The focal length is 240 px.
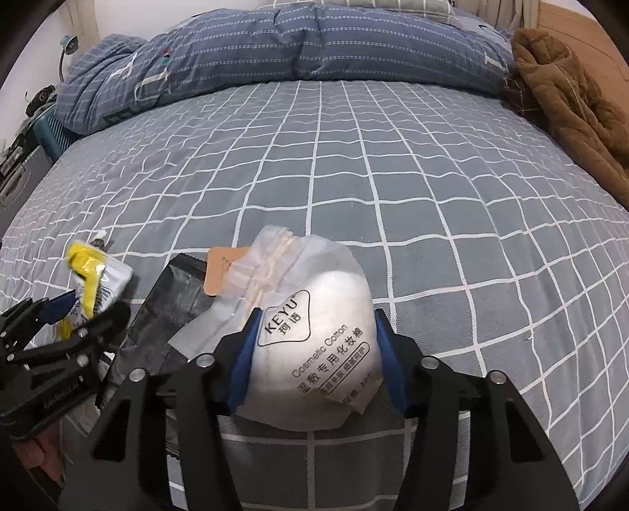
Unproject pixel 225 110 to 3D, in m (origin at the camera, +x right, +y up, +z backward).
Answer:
(-0.174, 0.268, -0.362)

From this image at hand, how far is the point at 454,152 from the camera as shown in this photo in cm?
22.8

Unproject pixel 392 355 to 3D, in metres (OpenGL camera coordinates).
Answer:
(0.026, -0.036, -0.081)

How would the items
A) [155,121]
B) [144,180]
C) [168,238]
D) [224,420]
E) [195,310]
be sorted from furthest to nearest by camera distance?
1. [155,121]
2. [144,180]
3. [168,238]
4. [195,310]
5. [224,420]

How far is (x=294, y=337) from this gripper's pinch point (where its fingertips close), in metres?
0.043

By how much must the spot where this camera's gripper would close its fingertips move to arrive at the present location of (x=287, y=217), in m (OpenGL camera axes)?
(-0.024, 0.063, -0.036)

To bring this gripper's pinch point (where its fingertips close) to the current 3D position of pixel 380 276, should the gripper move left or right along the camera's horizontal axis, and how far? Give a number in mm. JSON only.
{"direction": "right", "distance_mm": 34}

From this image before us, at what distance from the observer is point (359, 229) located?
0.516 ft

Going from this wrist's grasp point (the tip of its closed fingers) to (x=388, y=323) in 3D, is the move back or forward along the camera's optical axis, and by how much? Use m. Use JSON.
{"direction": "back", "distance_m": 0.029}

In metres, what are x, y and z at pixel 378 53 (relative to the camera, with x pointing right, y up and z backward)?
(0.132, 0.462, -0.396)

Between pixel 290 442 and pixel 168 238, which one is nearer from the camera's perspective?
pixel 290 442

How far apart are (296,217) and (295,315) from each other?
8.7 centimetres

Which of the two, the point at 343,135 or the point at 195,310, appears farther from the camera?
the point at 343,135

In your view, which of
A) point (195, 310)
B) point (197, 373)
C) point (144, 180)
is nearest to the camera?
point (197, 373)

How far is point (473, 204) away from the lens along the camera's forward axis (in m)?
0.170

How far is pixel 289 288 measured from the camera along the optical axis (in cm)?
11.5

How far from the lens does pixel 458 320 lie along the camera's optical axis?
0.385 ft

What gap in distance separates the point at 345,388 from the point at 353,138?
24.7cm

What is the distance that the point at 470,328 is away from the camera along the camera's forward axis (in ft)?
0.375

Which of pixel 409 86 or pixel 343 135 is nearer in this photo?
pixel 343 135

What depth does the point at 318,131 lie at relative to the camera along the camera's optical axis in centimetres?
26.4

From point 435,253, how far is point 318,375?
10.7 cm

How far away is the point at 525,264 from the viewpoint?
13.5cm

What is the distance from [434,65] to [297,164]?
20.91 inches

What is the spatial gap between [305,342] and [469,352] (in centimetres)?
9.1

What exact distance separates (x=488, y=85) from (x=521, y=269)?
0.681 meters

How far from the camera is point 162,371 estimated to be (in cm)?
9.0
